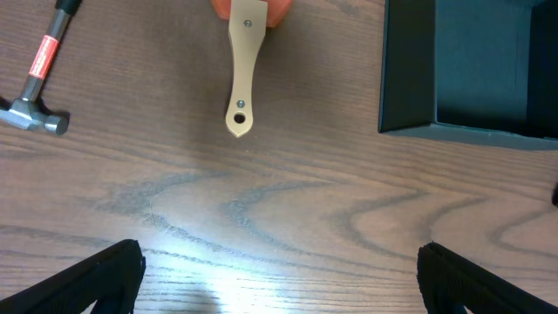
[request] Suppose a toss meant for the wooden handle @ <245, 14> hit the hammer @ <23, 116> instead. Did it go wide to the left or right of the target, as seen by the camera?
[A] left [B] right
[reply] A
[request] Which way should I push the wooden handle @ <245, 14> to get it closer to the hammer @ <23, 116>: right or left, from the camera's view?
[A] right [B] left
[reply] B
